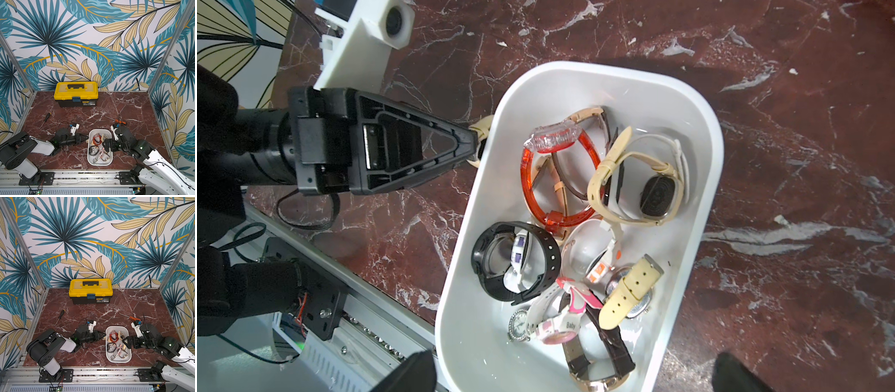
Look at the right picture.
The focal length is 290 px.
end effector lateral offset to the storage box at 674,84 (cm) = right 6.3
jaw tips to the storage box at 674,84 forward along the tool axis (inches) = 4.8
